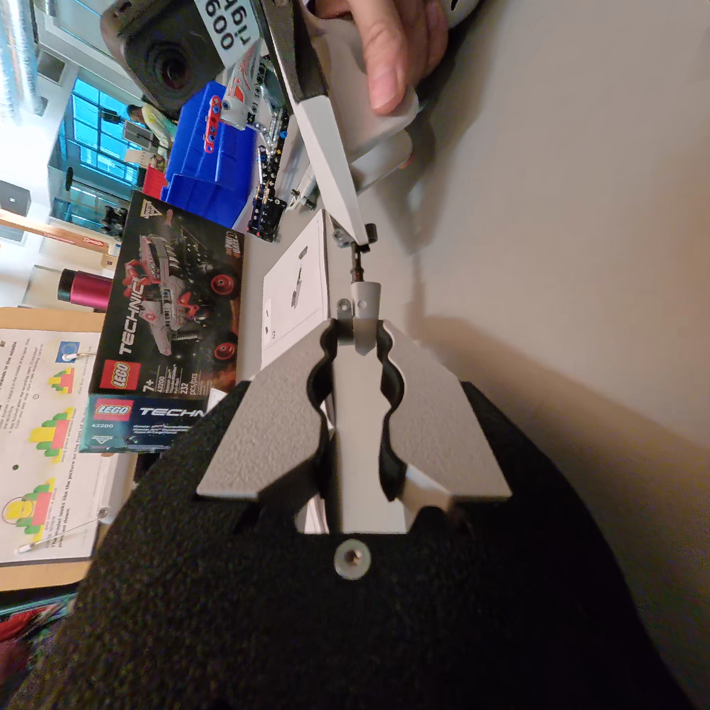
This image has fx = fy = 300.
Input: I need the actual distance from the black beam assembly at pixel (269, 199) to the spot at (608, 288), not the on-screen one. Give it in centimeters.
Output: 33.1 centimeters
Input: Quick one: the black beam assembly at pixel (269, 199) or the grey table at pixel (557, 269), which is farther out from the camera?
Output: I'd go with the black beam assembly.
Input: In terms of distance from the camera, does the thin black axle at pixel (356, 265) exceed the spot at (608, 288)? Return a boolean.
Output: true
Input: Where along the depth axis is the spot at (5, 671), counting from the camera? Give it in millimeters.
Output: I'd estimate 1209 millimeters.
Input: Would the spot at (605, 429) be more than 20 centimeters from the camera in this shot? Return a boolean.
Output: false
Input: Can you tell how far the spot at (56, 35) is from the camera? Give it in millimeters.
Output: Looks like 4712 millimeters.
